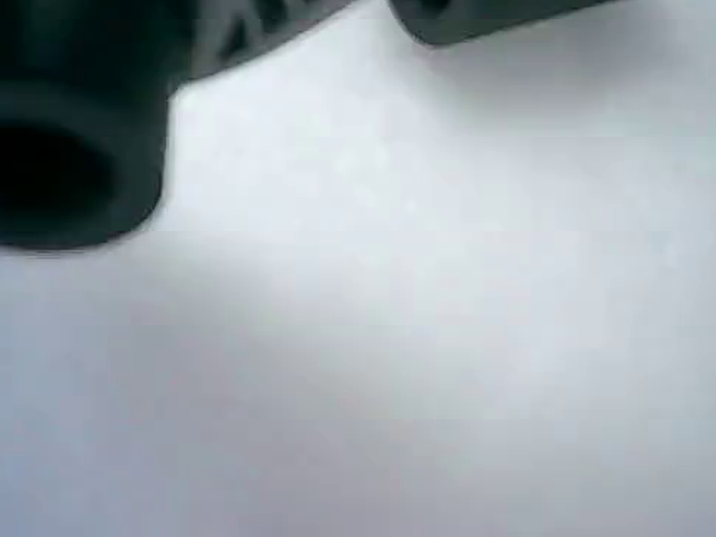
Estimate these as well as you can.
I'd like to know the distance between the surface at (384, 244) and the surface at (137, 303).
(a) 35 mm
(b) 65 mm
(b)
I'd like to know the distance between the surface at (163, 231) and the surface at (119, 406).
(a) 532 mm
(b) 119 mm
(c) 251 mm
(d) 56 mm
(d)
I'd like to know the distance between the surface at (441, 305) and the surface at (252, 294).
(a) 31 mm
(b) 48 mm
(b)
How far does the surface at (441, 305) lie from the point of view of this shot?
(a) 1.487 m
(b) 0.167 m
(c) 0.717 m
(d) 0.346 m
(b)
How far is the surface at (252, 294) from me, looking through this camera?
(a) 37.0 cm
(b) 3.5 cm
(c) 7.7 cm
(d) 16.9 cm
(d)
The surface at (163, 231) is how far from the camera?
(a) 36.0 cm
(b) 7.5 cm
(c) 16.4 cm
(c)
